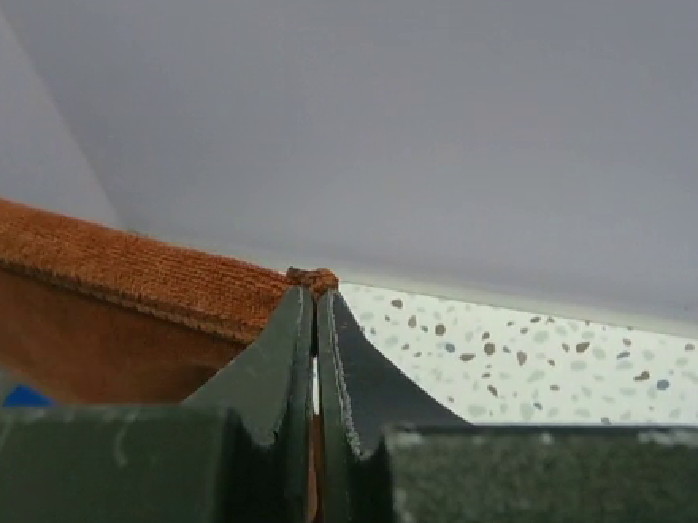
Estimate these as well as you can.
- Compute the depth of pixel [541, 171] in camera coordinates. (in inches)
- 28.0 inches.
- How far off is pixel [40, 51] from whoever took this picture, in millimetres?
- 880 millimetres.
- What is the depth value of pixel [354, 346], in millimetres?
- 104 millimetres.
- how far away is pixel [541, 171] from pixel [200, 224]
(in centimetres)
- 58.1 centimetres.
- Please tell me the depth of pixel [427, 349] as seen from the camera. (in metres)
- 0.831 metres.
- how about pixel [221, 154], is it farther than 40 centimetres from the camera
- Yes.
